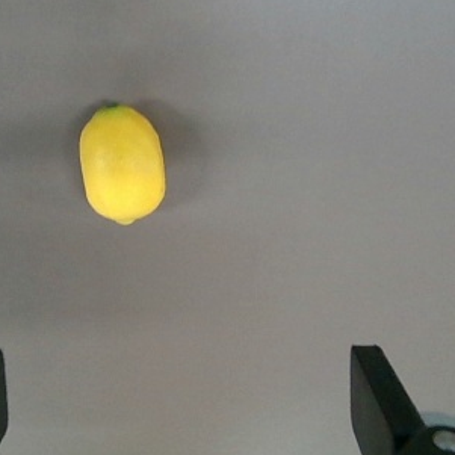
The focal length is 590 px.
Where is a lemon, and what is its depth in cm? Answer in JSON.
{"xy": [120, 153], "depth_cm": 40.3}
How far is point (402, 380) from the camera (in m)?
0.534
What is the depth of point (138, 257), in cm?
49.3
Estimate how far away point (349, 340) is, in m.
0.520
